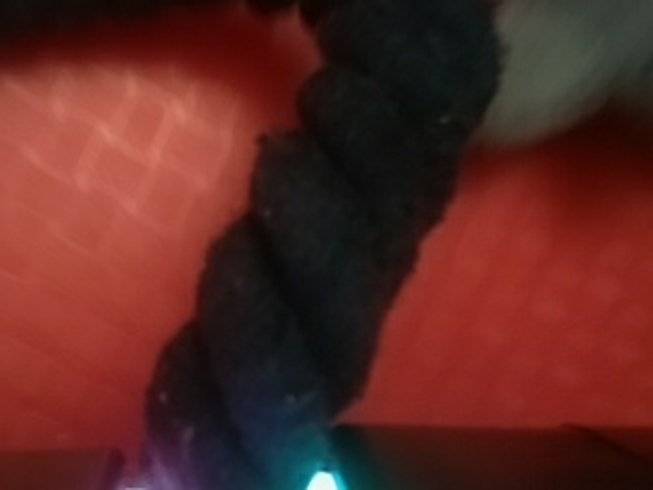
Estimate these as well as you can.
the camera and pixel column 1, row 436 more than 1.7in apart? Yes.
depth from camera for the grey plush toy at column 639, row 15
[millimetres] 96mm.
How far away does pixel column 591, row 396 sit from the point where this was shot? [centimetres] 12.3cm.
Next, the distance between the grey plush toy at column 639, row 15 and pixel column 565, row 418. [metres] 0.066m.
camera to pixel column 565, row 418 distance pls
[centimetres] 12.1cm.
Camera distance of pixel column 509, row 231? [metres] 0.118m.
